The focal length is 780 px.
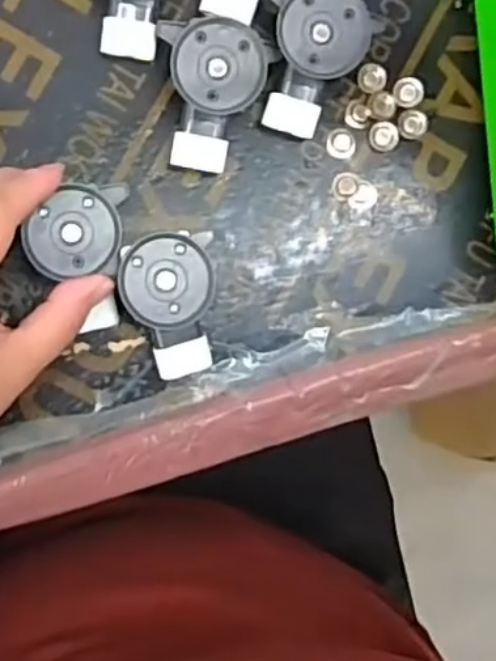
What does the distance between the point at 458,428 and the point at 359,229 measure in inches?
25.96

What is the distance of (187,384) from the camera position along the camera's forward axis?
376mm

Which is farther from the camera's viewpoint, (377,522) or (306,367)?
(377,522)

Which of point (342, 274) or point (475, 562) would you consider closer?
point (342, 274)

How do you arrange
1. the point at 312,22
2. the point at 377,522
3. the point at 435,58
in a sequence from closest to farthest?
1. the point at 312,22
2. the point at 435,58
3. the point at 377,522

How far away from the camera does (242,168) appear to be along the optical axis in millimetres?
378

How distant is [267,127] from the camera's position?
37.8 cm

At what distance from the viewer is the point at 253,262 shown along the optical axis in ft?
1.25

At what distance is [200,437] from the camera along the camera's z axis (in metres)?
0.37

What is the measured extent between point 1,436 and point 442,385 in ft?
0.71

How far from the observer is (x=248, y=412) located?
14.67 inches

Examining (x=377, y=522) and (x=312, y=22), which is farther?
(x=377, y=522)

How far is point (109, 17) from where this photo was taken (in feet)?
1.15

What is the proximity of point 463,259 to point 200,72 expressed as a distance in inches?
6.34

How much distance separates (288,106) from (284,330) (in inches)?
4.23

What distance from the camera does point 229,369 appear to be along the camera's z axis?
37.9 centimetres

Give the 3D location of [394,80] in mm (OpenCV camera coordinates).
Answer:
(72, -124, 389)

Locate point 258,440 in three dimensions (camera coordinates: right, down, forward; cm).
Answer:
(0.4, 5.3, 37.8)

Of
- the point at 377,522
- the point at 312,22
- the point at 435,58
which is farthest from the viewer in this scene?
the point at 377,522

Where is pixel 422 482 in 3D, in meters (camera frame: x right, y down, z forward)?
(0.238, 0.209, 1.114)

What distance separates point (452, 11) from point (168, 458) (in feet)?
0.86

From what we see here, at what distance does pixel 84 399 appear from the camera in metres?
0.37
